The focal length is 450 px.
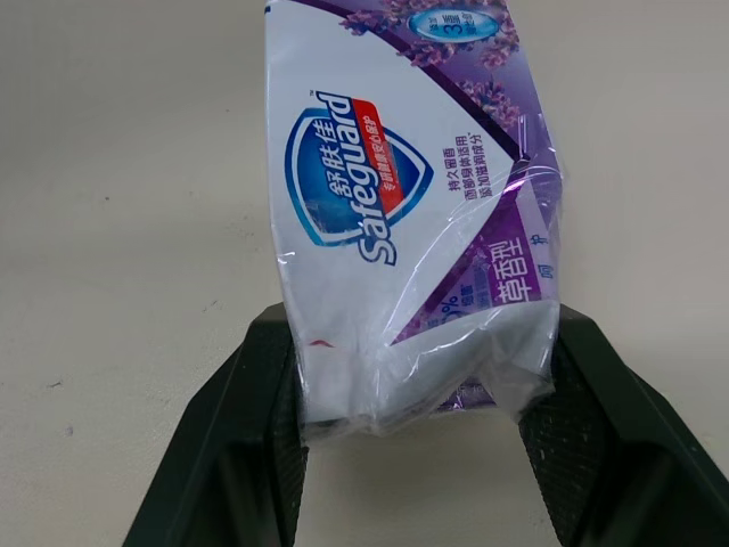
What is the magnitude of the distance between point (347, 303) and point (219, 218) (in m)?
0.064

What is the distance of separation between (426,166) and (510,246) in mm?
23

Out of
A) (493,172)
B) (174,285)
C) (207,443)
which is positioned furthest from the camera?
(174,285)

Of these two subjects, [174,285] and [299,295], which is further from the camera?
[174,285]

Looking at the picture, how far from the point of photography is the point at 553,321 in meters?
0.071

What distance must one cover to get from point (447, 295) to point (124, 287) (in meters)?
0.086

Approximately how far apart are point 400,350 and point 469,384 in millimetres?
15

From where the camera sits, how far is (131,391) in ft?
0.342

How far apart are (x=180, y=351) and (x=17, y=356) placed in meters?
0.040

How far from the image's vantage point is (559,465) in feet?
0.238

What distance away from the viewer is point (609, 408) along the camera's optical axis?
6.1cm

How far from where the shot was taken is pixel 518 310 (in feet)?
0.225

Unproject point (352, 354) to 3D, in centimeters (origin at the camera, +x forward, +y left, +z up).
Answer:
(7.0, 0.2, -1.2)

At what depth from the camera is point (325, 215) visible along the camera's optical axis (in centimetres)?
7.8

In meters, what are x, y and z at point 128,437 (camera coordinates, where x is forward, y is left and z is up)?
(0.101, 0.055, -0.037)

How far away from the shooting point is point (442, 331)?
6.8cm

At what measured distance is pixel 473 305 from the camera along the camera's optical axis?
6.9 cm

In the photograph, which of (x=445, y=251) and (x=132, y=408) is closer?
(x=445, y=251)

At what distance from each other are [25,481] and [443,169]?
11.5cm

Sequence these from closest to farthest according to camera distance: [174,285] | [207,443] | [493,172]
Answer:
[207,443] < [493,172] < [174,285]

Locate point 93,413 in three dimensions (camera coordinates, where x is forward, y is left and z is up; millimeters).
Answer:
(103, 64, -32)

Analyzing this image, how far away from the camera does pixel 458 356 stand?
2.68 inches
